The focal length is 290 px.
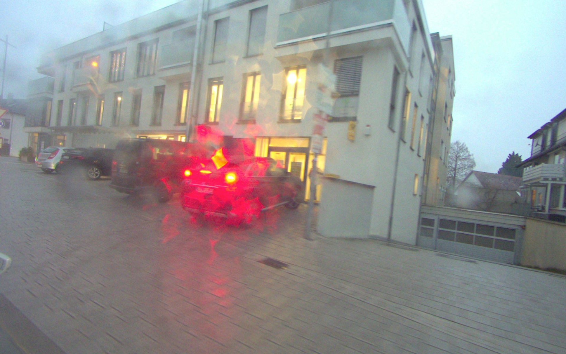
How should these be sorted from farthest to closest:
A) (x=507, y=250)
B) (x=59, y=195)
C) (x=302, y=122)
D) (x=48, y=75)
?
(x=48, y=75) → (x=507, y=250) → (x=302, y=122) → (x=59, y=195)

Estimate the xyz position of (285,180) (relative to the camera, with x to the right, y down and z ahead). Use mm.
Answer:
(48, -126, 8487)

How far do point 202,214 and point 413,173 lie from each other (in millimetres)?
14207

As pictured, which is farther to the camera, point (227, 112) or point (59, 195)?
point (227, 112)

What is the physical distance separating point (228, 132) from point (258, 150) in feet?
5.60

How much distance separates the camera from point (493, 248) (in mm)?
18647

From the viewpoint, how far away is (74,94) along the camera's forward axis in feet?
81.9

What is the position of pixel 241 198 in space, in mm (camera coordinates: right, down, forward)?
(-980, 289, 6620)

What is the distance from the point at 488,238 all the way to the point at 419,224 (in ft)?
13.6

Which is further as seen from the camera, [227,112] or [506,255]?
[506,255]

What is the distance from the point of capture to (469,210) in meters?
23.8

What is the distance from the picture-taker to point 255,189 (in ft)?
23.0

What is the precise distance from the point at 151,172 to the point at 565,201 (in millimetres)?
26575

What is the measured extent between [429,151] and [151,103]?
21.2 meters

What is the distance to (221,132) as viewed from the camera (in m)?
15.1

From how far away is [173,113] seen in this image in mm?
17407

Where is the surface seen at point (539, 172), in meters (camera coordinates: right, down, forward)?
(21.78, -1.06, 24.79)

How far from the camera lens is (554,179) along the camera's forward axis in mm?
21013

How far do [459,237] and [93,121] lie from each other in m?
28.4

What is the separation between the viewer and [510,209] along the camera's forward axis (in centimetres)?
2247

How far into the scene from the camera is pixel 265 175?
7673 mm

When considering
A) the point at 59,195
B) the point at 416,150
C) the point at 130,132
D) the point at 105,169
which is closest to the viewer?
the point at 59,195

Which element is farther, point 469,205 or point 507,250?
point 469,205
